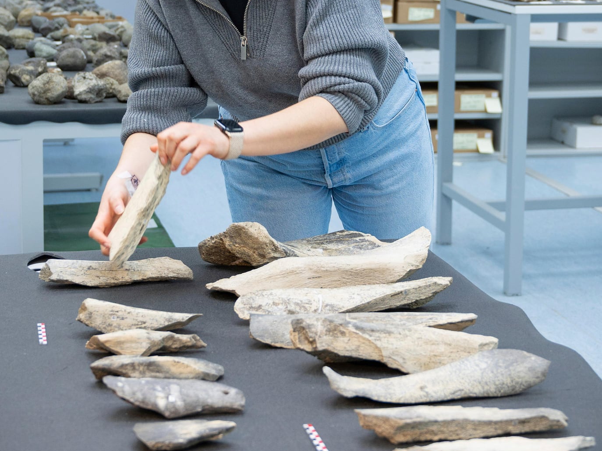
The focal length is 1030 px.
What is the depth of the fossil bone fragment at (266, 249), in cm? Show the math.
Edges: (198, 245), (385, 243)
Real size ≈ 30.1 cm
Apparent size = √((385 − 198)² + (245 − 243)²) = 187 px
Distance from the camera = focal length × real size / apparent size = 1030 × 30.1 / 187 = 165.8 cm
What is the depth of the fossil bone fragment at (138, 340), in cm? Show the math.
Edges: (88, 340), (206, 346)
Real size ≈ 14.9 cm
Apparent size = √((206 − 88)² + (346 − 340)²) = 118 px
Distance from the camera = focal length × real size / apparent size = 1030 × 14.9 / 118 = 130.1 cm
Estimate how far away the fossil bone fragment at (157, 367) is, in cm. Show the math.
Edges: (90, 366), (223, 369)
Real size ≈ 16.1 cm
Apparent size = √((223 − 90)² + (369 − 366)²) = 133 px
Distance from the camera = focal length × real size / apparent size = 1030 × 16.1 / 133 = 124.7 cm
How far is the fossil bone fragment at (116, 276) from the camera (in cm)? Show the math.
Edges: (39, 274), (192, 270)
Real size ≈ 23.6 cm
Apparent size = √((192 − 39)² + (274 − 270)²) = 153 px
Distance from the camera = focal length × real size / apparent size = 1030 × 23.6 / 153 = 158.9 cm
